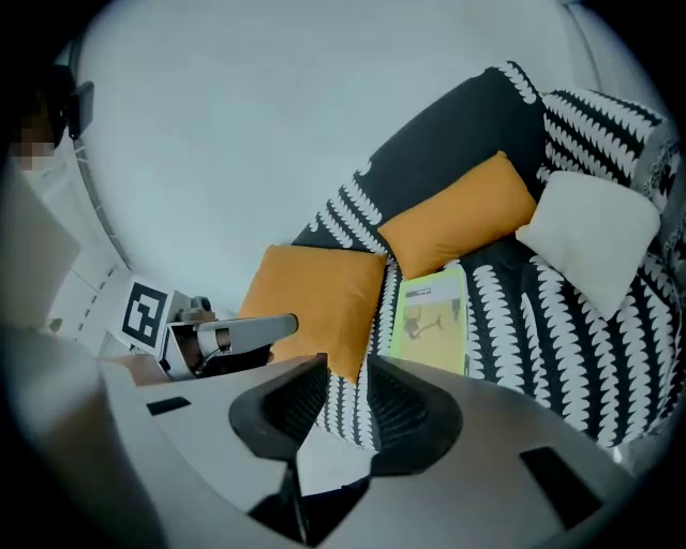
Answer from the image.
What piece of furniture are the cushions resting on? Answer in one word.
Sofa
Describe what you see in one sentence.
Your gripper's dark fingers are in front of a seat with a black-and-white patterned cover, which holds two orange cushions, a white cushion and a flat yellow-green item, while another gripper with a square black-and-white marker is at the left.
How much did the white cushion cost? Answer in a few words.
Can't tell from the photo.
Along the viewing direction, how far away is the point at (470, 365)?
~20.5 cm.
